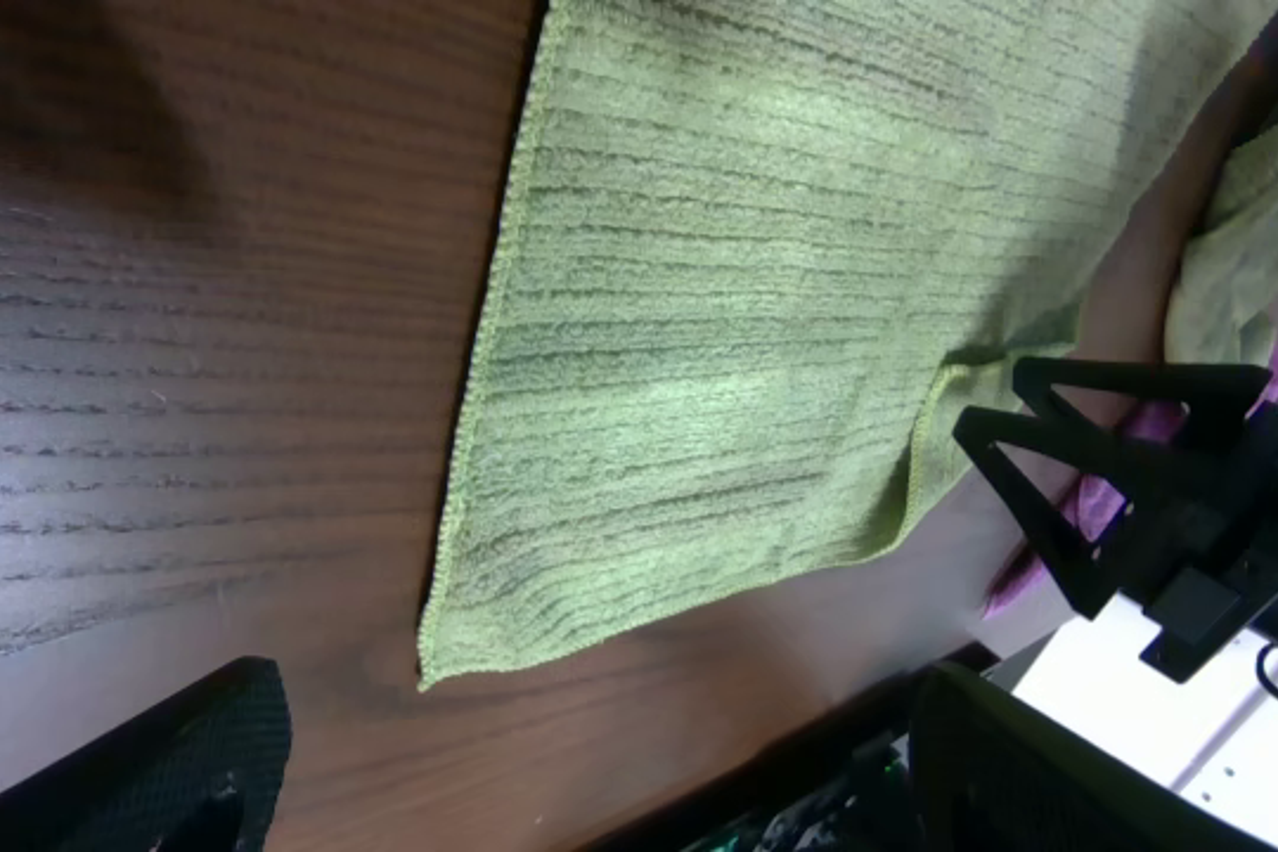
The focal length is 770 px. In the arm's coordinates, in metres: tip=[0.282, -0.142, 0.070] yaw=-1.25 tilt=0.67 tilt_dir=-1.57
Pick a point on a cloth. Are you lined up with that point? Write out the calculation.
Cloth: at (831, 178)
Where the gripper would land if lowered straight down: (328, 387)
Error right in the picture: about 0.140 m
Error up in the picture: about 0.013 m
Picture right, in the arm's axes = (cos(yaw), sin(yaw)) = (cos(-1.25), sin(-1.25)) = (0.315, -0.949)
Picture up, in the arm's axes = (-sin(yaw), cos(yaw)) = (0.949, 0.315)
Move = error right * picture right + error up * picture up = 0.140 * (0.315, -0.949) + 0.013 * (0.949, 0.315) = (0.056, -0.129) m
Goal = tip + move = (0.282, -0.142) + (0.056, -0.129) = (0.338, -0.271) m
Length of the move = sqrt(0.056^2 + (-0.129)^2) = 0.141 m
Lined up (within 0.02 m)? 0.141 >= 0.02, so no
